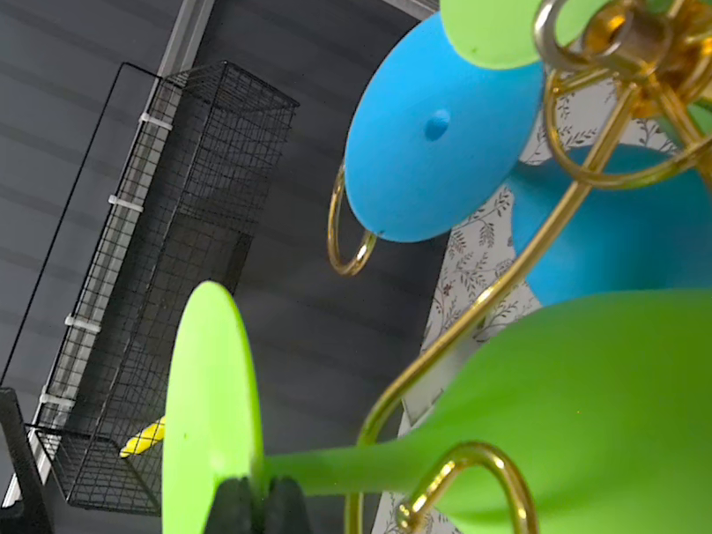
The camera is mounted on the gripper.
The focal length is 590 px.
The spot at pixel 216,501 is at a depth of 9.0 centimetres.
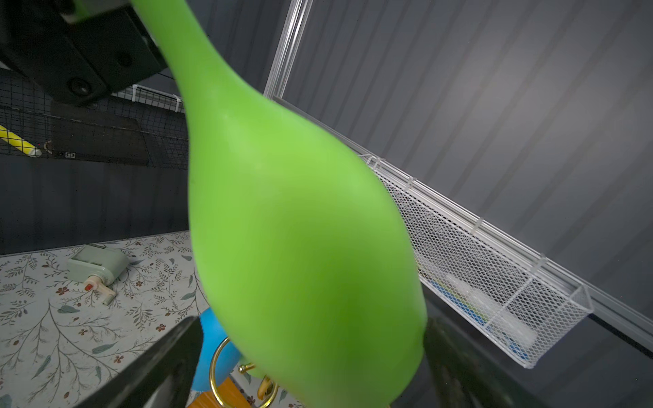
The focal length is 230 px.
The spot at pixel 77,202 is at a depth of 56.6 centimetres.
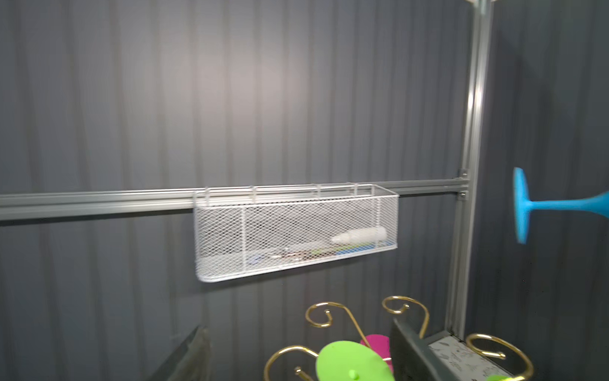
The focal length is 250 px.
The spot at pixel 415,139 is at a depth of 69.0 centimetres.
